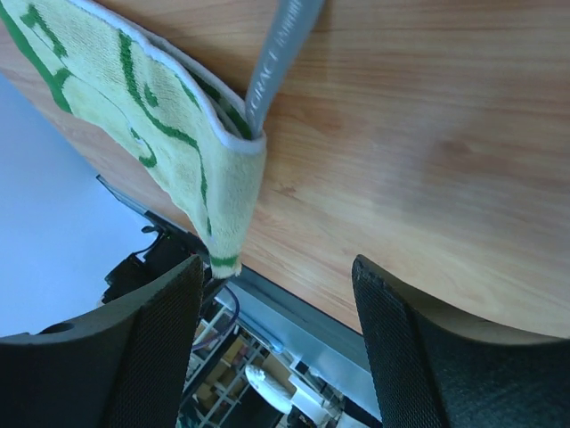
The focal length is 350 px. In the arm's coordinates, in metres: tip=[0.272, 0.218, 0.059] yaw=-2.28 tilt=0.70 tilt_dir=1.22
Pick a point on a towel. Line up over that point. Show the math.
Towel: at (168, 143)
Spot straight below the gripper: (338, 188)
Gap right in the picture ≈ -0.105 m
Gap up in the picture ≈ -0.024 m, after correcting for the viewing angle (in raw pixels, the point is above the landing spot)
Picture right, in the arm's axes = (cos(yaw), sin(yaw)) = (cos(-2.28), sin(-2.28)) = (-0.651, -0.759)
Picture up, in the arm's axes = (-sin(yaw), cos(yaw)) = (0.759, -0.651)
Move = gap right × picture right + gap up × picture up = -0.105 × (-0.651, -0.759) + (-0.024) × (0.759, -0.651) = (0.050, 0.095) m
New position = tip + move = (0.272, 0.218) + (0.050, 0.095) = (0.322, 0.313) m
Length of the move = √(0.050² + 0.095²) = 0.107 m
Lined up before the move (within 0.02 m)? 0.107 ≥ 0.02, so no
